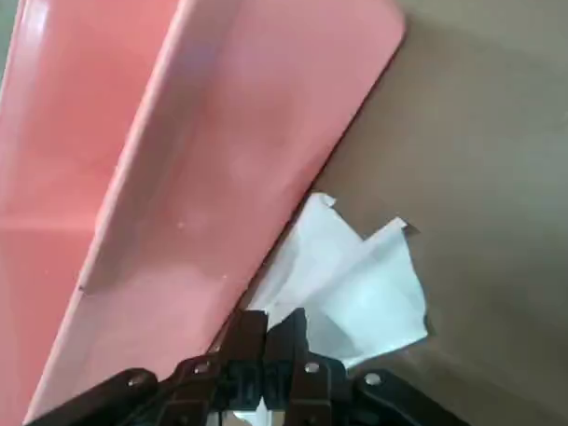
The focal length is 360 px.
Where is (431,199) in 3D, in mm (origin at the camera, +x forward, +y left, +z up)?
(148, -61, 6)

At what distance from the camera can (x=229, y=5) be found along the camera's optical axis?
0.103 m

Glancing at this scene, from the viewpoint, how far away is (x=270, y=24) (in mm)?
115

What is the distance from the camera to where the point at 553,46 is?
0.123 meters

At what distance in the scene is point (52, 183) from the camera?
1.127 feet

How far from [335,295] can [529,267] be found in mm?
85

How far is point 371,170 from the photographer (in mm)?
169

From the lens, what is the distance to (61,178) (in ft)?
1.133

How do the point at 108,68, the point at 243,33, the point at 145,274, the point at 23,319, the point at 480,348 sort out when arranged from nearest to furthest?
the point at 243,33
the point at 480,348
the point at 145,274
the point at 23,319
the point at 108,68

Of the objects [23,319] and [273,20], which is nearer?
[273,20]

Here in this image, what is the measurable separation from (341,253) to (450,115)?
7.9cm

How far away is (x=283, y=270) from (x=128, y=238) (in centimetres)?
9.1

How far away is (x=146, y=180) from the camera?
12.3 centimetres

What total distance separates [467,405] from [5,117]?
36.6cm

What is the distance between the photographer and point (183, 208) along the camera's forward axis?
14.2cm

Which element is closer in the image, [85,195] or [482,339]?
[482,339]

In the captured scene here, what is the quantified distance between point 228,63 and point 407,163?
3.41 inches

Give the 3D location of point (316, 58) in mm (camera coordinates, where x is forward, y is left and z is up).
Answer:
(136, -12, 59)

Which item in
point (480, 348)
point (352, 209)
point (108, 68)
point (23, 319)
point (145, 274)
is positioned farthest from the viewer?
point (108, 68)

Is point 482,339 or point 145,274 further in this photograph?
point 145,274

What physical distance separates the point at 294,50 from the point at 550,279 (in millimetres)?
118

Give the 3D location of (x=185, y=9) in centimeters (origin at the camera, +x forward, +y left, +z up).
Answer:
(9.6, 2.6, 5.4)

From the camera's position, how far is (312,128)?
161 millimetres
